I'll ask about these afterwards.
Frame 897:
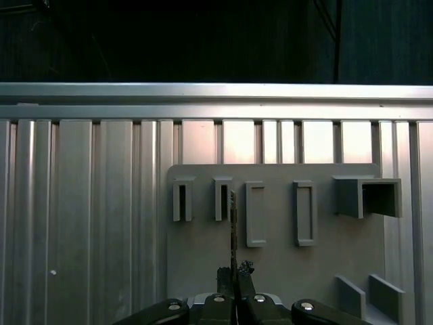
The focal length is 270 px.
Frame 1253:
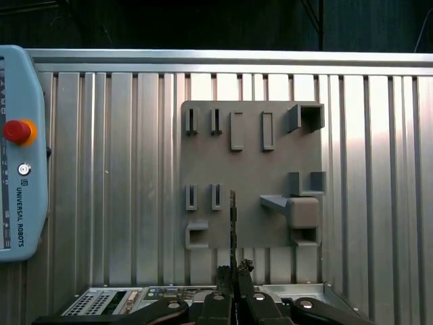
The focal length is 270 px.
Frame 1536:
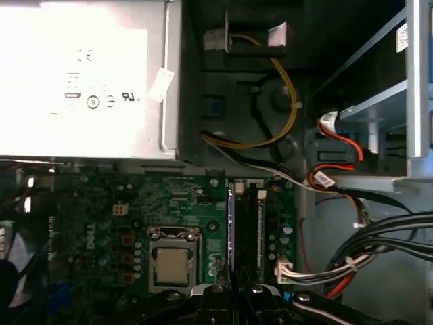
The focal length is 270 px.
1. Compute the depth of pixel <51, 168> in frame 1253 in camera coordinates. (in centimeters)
39.1
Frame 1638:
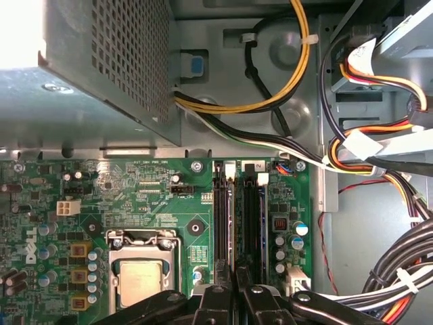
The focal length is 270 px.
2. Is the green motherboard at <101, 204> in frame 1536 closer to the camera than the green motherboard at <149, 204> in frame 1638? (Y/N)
N
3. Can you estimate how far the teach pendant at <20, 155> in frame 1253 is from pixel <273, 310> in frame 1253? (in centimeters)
38.7
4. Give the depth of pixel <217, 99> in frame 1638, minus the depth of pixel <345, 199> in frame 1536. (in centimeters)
-7.2
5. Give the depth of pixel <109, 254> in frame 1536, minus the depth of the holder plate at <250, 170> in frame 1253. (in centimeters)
-13.0
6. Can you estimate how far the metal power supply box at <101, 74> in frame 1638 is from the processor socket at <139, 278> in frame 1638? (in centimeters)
15.1
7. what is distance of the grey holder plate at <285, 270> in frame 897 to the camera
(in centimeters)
25.3
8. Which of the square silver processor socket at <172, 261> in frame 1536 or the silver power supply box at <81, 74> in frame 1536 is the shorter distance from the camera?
silver power supply box
